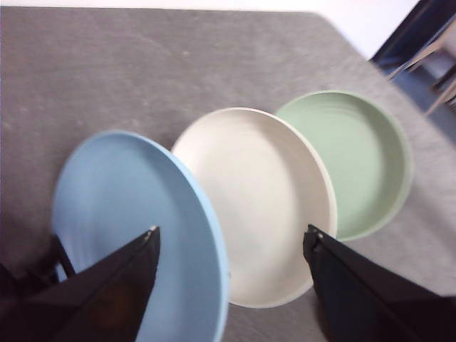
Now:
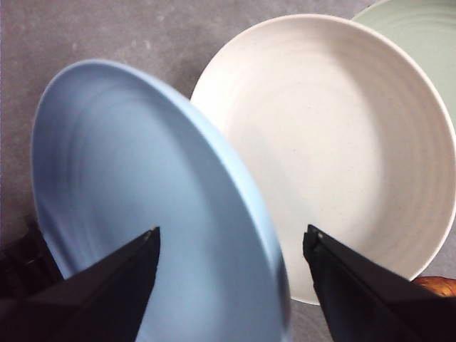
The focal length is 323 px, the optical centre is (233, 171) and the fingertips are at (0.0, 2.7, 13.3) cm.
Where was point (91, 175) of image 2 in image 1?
[100, 208]
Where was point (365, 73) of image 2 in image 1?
[283, 145]
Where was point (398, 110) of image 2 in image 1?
[303, 168]
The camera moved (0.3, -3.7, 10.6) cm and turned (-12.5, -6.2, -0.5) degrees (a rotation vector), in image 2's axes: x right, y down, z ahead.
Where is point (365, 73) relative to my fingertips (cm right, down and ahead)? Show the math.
In image 1: (283, 145)
Lens distortion: small
Corrected for the turn = (283, 145) rotated by (12.5, 6.2, 0.5) degrees = (323, 71)
Shift in x = 323 − 365 = -42 px
Pixels from centre = 323 − 233 = 90 px
Depth = (focal length × move right − pixels from centre × move ahead) / shift = (323 × 0.3 − 90 × 10.6) / (-42) = (96.9 − 954) / (-42) = -857.1 / (-42) = 20.4 cm
Right of the camera = (x − centre x) × depth / focal length = (365 − 233) × 20.4 / 323 = 8.3 cm
Down from the camera = (y − centre y) × depth / focal length = (73 − 171) × 20.4 / 323 = -6.2 cm
From the fingertips = (right, down, depth) − fingertips = (8.3, -6.2, 20.4) − (0.0, 2.7, 13.3) = (8.3, -8.9, 7.1) cm
Between the fingers? no
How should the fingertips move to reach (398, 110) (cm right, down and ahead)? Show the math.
In image 1: (303, 168)
Lens distortion: small
Corrected for the turn = (303, 168) rotated by (12.5, 6.2, 0.5) degrees = (344, 96)
Shift in x = 344 − 398 = -54 px
Pixels from centre = 344 − 233 = 111 px
Depth = (focal length × move right − pixels from centre × move ahead) / shift = (323 × 0.3 − 111 × 10.6) / (-54) = (96.9 − 1176.6) / (-54) = -1079.7 / (-54) = 20.0 cm
Right of the camera = (x − centre x) × depth / focal length = (398 − 233) × 20.0 / 323 = 10.2 cm
Down from the camera = (y − centre y) × depth / focal length = (110 − 171) × 20.0 / 323 = -3.8 cm
From the fingertips = (right, down, depth) − fingertips = (10.2, -3.8, 20.0) − (0.0, 2.7, 13.3) = (10.2, -6.5, 6.7) cm
Between the fingers? no
